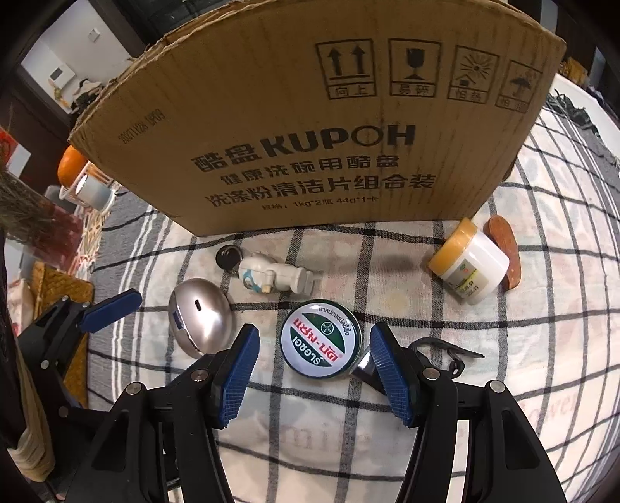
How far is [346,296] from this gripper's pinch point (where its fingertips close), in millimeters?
38

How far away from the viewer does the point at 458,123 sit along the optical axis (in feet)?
0.228

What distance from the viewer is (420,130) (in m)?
0.078

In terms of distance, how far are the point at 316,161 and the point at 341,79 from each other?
4.6cm

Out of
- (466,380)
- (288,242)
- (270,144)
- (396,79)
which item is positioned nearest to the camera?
(396,79)

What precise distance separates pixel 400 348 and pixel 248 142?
4.31 inches

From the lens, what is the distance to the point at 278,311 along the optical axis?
0.163m

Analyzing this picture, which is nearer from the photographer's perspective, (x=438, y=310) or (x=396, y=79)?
(x=396, y=79)

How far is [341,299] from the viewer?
0.513 ft

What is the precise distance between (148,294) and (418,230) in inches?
9.87

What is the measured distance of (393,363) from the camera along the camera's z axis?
8.4 cm

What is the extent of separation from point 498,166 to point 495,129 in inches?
1.12

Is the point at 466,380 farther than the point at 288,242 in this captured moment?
No

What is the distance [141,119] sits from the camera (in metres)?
0.067

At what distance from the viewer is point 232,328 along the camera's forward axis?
0.551 ft

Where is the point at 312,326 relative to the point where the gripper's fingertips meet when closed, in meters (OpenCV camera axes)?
(-0.002, -0.002, 0.007)

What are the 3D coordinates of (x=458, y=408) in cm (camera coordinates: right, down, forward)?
(5.1, 5.0, 6.1)

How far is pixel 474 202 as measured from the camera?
4.88 inches

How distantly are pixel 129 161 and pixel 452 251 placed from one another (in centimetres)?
18.3

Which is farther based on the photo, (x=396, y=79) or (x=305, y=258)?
(x=305, y=258)

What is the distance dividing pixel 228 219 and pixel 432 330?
160 millimetres

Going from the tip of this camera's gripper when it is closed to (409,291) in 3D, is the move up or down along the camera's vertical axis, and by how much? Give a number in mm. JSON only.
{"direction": "up", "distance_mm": 20}

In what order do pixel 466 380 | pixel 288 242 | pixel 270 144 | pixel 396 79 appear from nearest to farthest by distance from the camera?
pixel 396 79 < pixel 270 144 < pixel 466 380 < pixel 288 242

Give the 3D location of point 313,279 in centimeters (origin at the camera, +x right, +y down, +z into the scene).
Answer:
(0.0, 0.9, 16.1)

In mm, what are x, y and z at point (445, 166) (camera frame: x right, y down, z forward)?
(64, -49, 97)

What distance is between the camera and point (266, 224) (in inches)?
6.81

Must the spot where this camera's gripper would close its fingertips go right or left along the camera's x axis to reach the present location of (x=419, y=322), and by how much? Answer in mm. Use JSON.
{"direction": "right", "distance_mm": 67}
